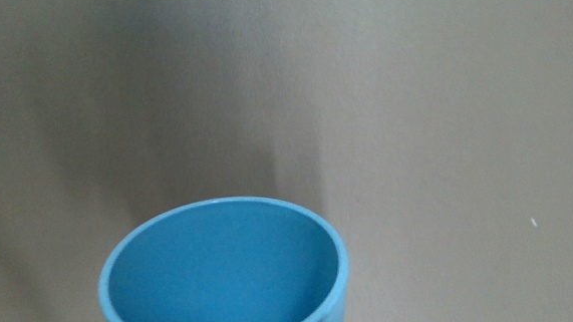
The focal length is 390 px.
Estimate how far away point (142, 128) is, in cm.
20.6
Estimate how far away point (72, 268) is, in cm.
20.9
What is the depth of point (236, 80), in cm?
20.7
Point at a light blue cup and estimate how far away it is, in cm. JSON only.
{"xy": [224, 291], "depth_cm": 16.9}
